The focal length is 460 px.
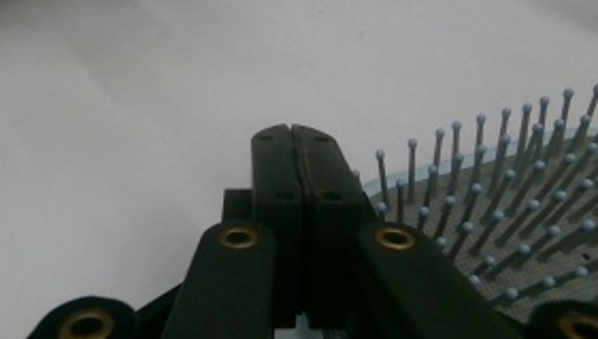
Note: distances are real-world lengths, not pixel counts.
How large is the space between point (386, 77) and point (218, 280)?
0.444 feet

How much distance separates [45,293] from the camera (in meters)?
0.119

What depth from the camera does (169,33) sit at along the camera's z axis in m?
0.193

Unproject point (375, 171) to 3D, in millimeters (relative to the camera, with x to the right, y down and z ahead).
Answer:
(24, 1, 151)

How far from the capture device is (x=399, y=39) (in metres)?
0.196

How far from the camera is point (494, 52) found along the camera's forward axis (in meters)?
0.193

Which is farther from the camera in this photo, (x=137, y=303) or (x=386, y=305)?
(x=137, y=303)

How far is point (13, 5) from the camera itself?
7.91 inches

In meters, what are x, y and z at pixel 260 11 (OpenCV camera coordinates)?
(-0.017, -0.071, 0.205)

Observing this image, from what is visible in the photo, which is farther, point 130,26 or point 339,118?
point 130,26

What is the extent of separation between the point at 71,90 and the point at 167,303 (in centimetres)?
12.9

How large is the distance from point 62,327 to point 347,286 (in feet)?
0.145

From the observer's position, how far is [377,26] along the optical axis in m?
0.202

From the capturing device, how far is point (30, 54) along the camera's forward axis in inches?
7.08

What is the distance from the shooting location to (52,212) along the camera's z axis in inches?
5.29

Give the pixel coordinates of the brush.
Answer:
[545, 218]

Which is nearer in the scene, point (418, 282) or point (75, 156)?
point (418, 282)
